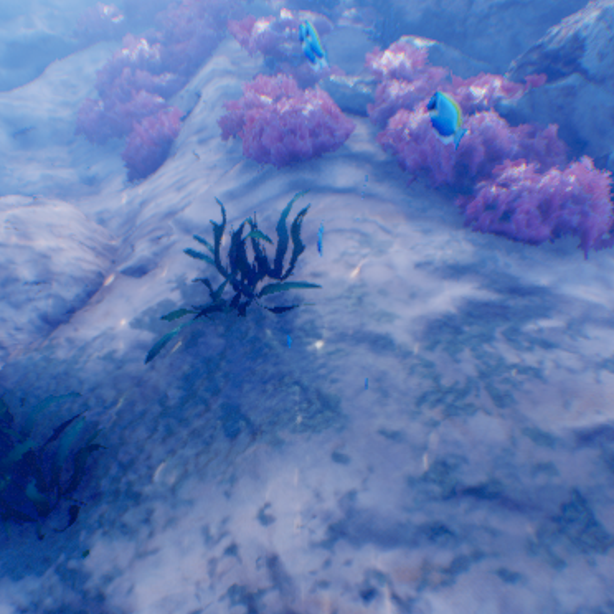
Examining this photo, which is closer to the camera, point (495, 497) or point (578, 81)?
point (495, 497)

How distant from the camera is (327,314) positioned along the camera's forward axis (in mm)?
5703

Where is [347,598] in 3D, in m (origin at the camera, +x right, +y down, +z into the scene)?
(0.30, 2.18, 3.73)

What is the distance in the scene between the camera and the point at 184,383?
5.32 m

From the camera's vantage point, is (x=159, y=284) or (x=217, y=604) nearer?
(x=217, y=604)

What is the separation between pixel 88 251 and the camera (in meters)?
7.64

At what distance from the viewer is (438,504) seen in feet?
13.4

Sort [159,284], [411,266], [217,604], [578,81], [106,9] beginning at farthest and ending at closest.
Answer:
[106,9]
[578,81]
[159,284]
[411,266]
[217,604]

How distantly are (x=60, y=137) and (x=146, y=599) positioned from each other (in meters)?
11.6

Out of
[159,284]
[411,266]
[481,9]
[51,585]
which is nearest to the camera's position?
[51,585]

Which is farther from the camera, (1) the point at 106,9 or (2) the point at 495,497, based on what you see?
(1) the point at 106,9

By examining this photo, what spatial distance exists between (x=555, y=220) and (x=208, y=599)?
5691mm

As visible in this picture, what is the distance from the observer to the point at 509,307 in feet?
19.2

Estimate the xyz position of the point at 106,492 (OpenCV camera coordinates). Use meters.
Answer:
(-1.90, 1.76, 4.63)

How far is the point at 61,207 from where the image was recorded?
28.0ft

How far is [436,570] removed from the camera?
380cm

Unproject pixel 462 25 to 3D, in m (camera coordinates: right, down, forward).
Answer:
(2.59, -4.72, 10.14)

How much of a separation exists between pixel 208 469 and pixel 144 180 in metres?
6.59

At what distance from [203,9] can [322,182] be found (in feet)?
25.6

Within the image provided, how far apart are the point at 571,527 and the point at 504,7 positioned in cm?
899

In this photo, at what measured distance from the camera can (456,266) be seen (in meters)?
6.33

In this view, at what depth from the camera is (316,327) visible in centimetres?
555

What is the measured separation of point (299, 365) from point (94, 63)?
1291 cm
